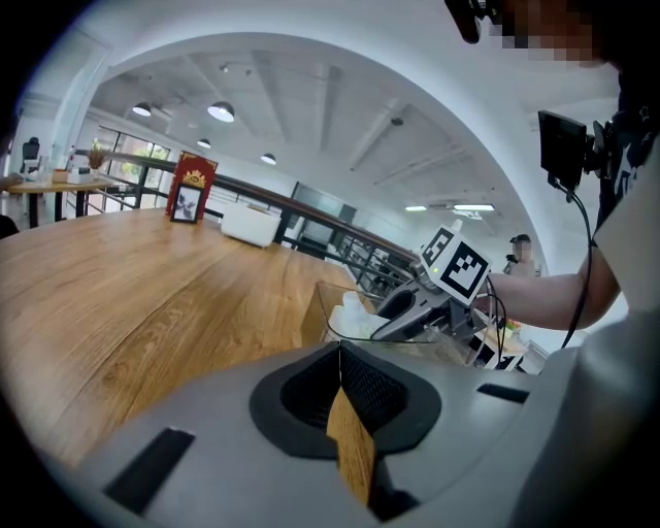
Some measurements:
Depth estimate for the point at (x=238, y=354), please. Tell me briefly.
About 18 centimetres.
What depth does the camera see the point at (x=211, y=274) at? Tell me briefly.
Somewhere near 30 centimetres.
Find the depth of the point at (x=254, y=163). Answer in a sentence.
The camera is 534 centimetres from the point at (x=254, y=163).
